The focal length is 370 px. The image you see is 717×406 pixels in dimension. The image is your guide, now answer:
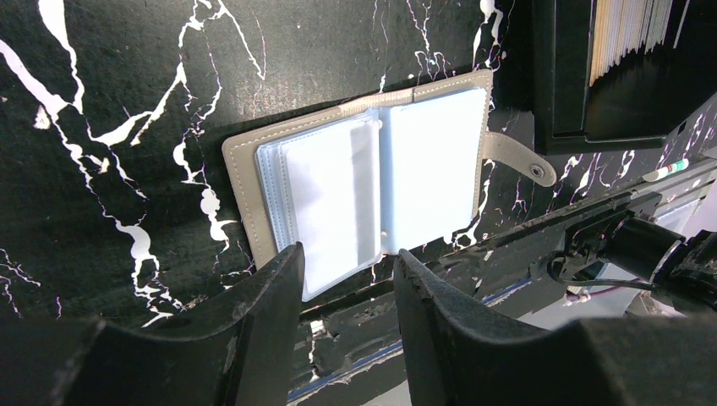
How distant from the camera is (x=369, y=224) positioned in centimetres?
21.0

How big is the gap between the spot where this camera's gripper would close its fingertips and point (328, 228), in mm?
46

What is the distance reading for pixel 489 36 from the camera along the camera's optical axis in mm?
211

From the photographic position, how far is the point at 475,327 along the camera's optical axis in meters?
0.066

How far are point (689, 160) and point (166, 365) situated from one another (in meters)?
0.659

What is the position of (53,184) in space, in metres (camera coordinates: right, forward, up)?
(-0.110, 0.133, 0.008)

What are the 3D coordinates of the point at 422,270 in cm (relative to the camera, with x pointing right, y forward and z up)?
(2.1, 11.1, -1.9)

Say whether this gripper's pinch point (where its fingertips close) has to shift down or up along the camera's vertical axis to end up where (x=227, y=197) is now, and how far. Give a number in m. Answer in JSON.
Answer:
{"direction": "up", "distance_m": 0.022}

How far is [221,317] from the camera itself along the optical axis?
2.97 inches

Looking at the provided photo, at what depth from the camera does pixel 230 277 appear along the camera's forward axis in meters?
0.191

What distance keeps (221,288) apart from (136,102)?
0.100 meters

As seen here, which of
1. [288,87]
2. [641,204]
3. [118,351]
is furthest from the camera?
[641,204]

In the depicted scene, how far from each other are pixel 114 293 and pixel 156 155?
0.068 meters

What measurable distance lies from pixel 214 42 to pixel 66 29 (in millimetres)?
46

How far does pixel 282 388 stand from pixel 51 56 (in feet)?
0.424

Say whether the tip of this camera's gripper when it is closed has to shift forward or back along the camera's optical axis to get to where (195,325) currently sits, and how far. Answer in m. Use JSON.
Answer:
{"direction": "back", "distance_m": 0.081}

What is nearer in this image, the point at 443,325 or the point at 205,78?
the point at 443,325

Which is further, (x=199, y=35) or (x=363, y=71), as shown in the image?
(x=363, y=71)

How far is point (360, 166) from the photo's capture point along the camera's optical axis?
18.7 cm

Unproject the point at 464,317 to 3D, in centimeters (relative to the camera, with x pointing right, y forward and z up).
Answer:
(2.3, 7.5, -2.3)

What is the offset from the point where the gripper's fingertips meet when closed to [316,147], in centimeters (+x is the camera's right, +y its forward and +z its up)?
(-1.4, 1.8, 4.5)

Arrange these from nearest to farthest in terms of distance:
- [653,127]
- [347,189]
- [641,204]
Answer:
[347,189], [653,127], [641,204]

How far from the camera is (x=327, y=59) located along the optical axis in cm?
16.7

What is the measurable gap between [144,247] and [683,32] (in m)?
0.373

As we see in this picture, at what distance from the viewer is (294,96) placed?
0.166 m

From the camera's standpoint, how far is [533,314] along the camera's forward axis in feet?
1.438

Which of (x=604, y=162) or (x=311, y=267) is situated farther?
(x=604, y=162)
